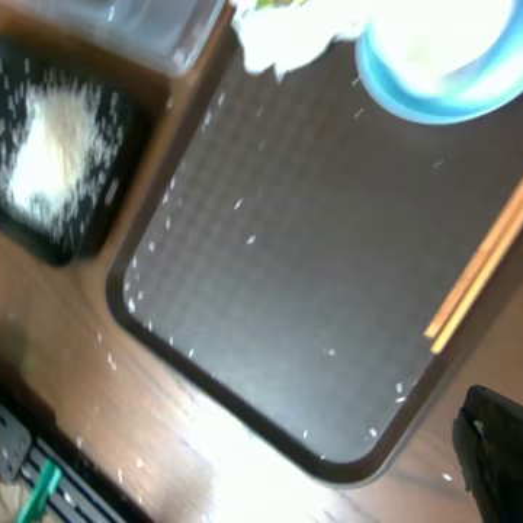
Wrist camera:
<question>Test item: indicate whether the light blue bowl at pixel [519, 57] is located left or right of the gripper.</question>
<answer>right</answer>
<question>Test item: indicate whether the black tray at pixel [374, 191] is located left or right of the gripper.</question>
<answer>right</answer>
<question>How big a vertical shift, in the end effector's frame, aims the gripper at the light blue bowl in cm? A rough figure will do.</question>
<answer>6 up</answer>
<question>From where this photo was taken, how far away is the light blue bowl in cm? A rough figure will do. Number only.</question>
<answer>30</answer>
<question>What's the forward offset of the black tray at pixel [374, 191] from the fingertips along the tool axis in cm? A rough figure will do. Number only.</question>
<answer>29</answer>
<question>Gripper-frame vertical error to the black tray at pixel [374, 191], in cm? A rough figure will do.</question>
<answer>3 down</answer>
